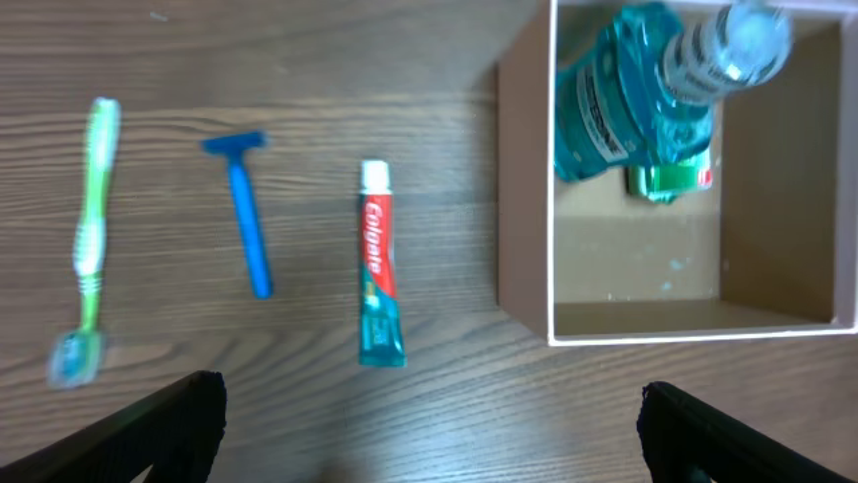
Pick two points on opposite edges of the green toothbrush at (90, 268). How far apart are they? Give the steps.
Actual size ≈ 18.9 cm
Endpoints: (71, 386), (117, 103)
Apparent size = sqrt((117 - 71)^2 + (386 - 103)^2) = 287 px
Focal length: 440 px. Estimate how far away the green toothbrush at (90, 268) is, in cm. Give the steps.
Distance from the camera = focal length * actual size / apparent size = 440 * 18.9 / 287 = 29.0 cm
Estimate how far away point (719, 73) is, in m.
0.164
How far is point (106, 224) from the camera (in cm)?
29.4
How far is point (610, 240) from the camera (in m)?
0.335
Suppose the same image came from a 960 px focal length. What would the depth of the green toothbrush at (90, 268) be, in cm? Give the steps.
Distance from the camera = focal length * actual size / apparent size = 960 * 18.9 / 287 = 63.2 cm
